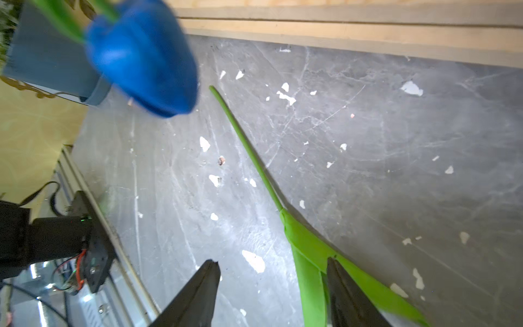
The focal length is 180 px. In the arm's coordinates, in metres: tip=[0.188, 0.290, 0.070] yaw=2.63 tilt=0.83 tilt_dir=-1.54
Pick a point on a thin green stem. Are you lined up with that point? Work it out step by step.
Thin green stem: at (237, 127)
Where the gripper would land if lowered vertically: (302, 250)
Error right in the image ≈ -0.074 m
Error up in the image ≈ 0.111 m
Image right, in the arm's axes = (cos(yaw), sin(yaw)) = (cos(2.63), sin(2.63)) = (-0.872, 0.490)
Image up, in the arm's axes = (-sin(yaw), cos(yaw)) = (-0.490, -0.872)
Move = error right × image right + error up × image up = -0.074 × (-0.872, 0.490) + 0.111 × (-0.490, -0.872) = (0.010, -0.133) m
New position = tip + move = (0.188, 0.290) + (0.010, -0.133) = (0.198, 0.157) m
Distance to move = √(0.010² + (-0.133)²) = 0.133 m
Lined up (within 0.02 m)? 0.133 ≥ 0.02, so no
